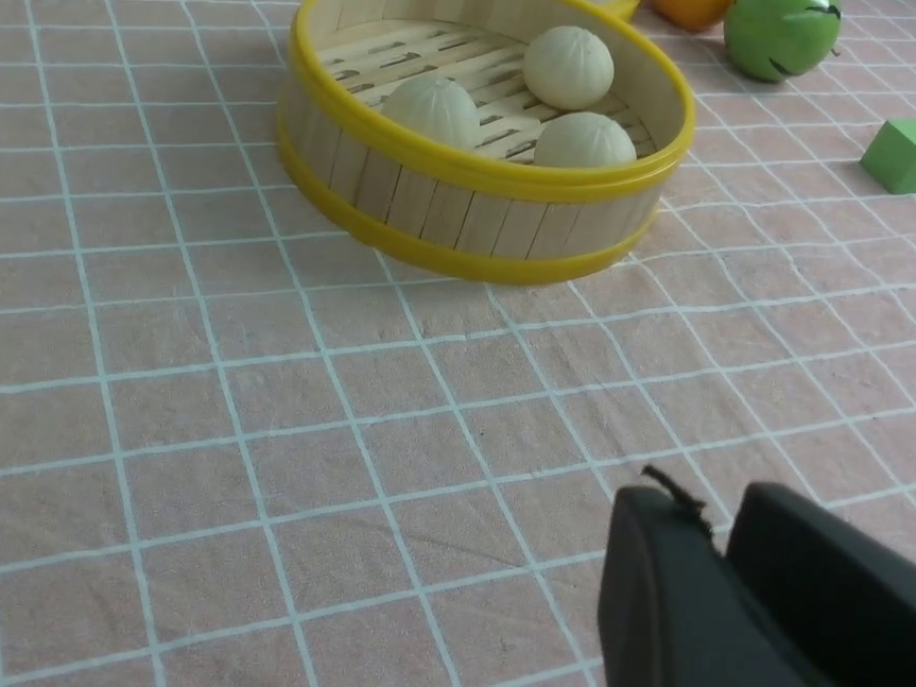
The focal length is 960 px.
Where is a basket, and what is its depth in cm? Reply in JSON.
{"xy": [454, 216], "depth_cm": 46.7}
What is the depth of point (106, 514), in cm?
35.9
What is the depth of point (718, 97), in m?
0.711
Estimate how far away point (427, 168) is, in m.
0.453
